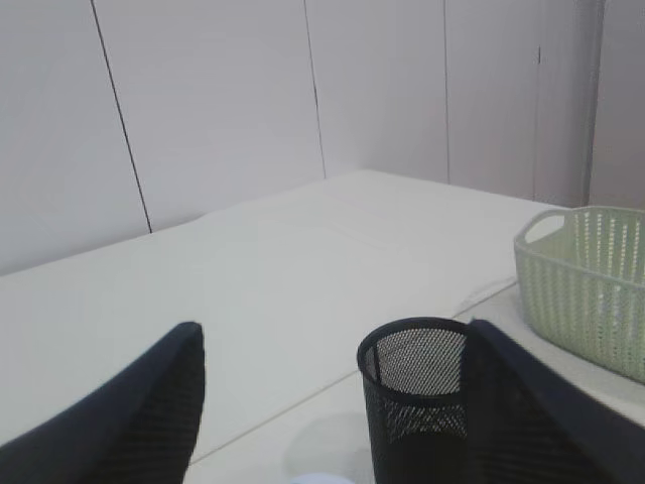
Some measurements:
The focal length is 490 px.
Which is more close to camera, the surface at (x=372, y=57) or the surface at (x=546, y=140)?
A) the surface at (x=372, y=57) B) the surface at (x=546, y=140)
A
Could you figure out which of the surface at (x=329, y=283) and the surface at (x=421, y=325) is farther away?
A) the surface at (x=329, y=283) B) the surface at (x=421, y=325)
A
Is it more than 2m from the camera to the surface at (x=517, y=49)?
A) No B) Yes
A
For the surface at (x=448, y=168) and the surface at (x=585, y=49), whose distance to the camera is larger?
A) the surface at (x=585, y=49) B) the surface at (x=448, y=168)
A
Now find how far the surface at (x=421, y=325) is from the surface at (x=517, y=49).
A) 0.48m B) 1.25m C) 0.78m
B
